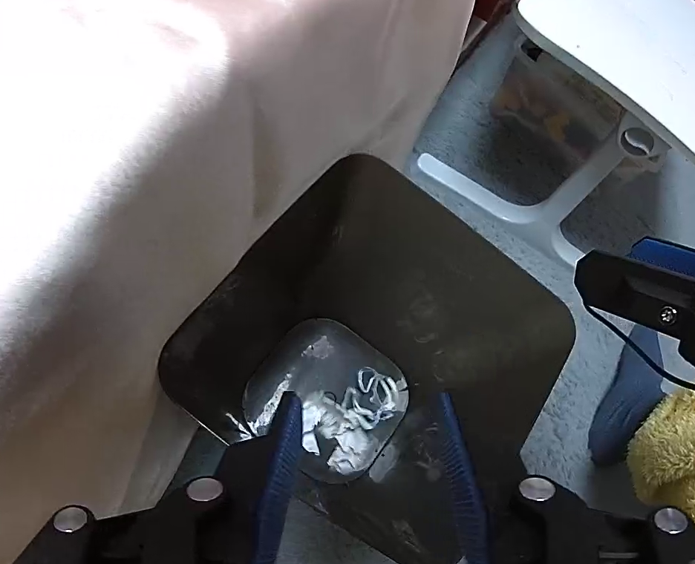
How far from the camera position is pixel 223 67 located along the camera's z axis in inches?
4.00

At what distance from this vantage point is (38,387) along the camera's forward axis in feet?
0.28

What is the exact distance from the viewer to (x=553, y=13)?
1.192 ft

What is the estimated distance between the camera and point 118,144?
0.286 ft

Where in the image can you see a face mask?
[377,387]

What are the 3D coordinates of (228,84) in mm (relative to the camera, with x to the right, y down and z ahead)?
(-30, -49, 104)

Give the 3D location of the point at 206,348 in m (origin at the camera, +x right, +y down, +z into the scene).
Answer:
(-0.074, 0.035, 0.231)

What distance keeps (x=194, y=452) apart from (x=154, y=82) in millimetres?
379

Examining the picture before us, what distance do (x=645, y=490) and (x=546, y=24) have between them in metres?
0.46

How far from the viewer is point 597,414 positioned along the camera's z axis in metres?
0.49

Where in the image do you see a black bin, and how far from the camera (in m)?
[373, 271], 0.369 m

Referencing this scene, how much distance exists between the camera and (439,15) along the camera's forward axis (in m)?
0.19

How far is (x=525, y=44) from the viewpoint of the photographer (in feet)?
1.73

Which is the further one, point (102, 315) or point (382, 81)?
point (382, 81)

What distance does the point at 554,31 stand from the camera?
348 millimetres

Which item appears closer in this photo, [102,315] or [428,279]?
[102,315]

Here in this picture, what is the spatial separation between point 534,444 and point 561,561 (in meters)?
0.48

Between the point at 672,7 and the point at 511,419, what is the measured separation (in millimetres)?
720

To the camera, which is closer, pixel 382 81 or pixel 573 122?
pixel 382 81
